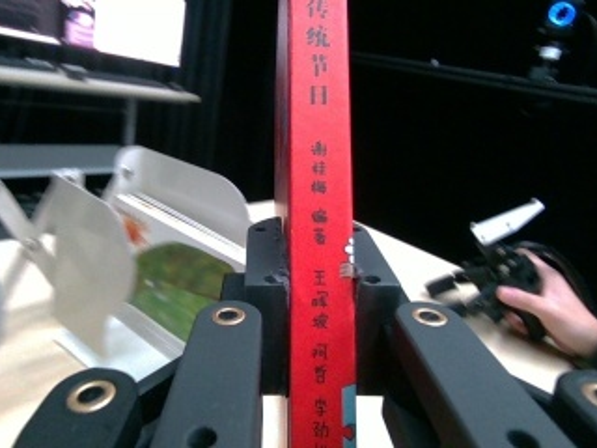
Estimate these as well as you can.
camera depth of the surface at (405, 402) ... 0.07 metres
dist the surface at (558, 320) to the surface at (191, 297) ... 0.43 metres
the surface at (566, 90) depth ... 1.21 metres
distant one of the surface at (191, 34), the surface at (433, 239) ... The surface at (191, 34)
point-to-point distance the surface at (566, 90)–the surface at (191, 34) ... 1.92 metres
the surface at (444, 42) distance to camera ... 1.44 metres
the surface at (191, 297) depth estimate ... 0.32 metres
